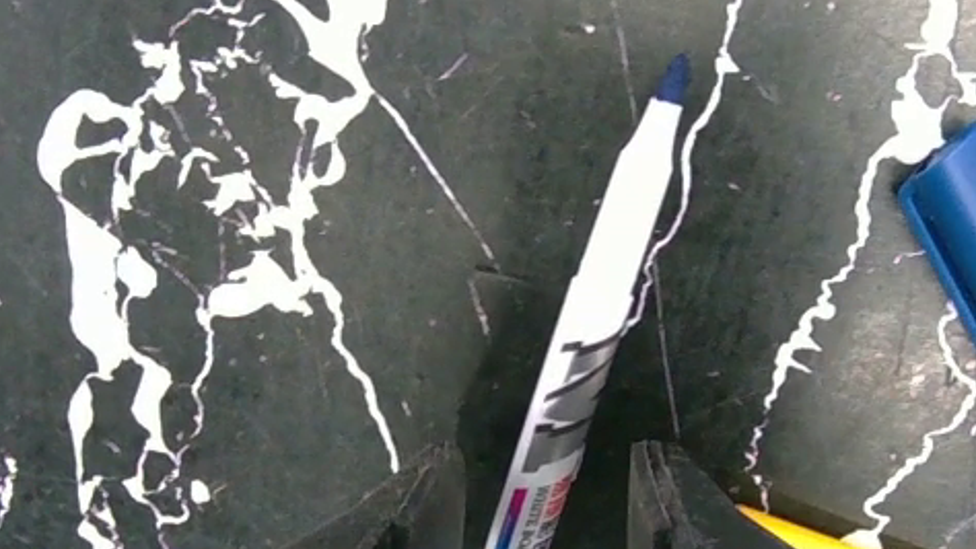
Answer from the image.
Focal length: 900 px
### Which side of the frame, left or right, would you cut away to lose the pen @ (602, 288) while keeping the blue cap @ (960, 196)?
left

### If this photo were mirrored left-to-right, would the pen @ (602, 288) appear on the right or left of the blue cap @ (960, 196)?
right

### If the picture were mirrored top-to-bottom, would the blue cap @ (960, 196) then sit nearer the bottom edge than the pen @ (602, 288)?
yes

